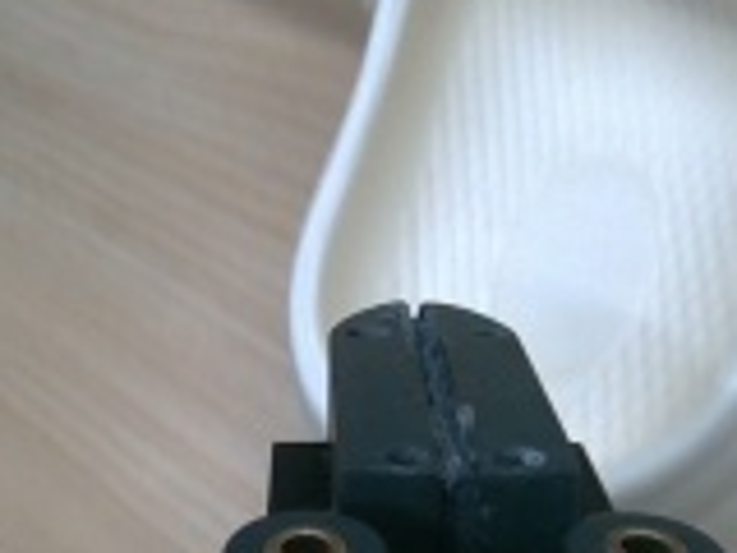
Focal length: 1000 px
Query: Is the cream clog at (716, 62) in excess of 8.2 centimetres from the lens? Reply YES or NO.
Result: YES.
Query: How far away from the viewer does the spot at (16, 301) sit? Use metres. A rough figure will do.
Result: Estimated at 0.23 metres.
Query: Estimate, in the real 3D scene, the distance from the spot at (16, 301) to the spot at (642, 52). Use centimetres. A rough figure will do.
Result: My estimate is 15 centimetres.
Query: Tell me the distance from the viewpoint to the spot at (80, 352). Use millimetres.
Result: Close to 221 millimetres.
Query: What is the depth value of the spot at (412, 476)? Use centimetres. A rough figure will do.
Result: I'd say 8 centimetres.
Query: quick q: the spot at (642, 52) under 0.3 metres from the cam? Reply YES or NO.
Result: YES.
